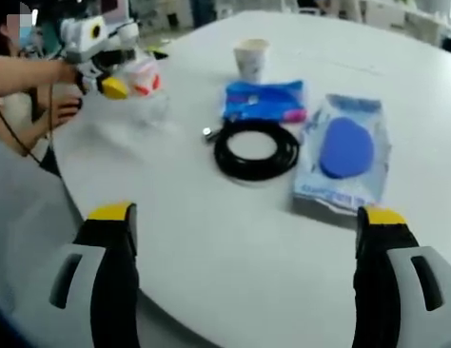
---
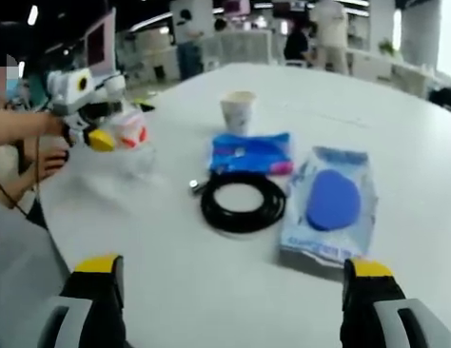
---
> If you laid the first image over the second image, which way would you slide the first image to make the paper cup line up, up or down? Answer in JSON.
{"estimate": "down"}
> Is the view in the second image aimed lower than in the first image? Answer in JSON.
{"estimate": "no"}
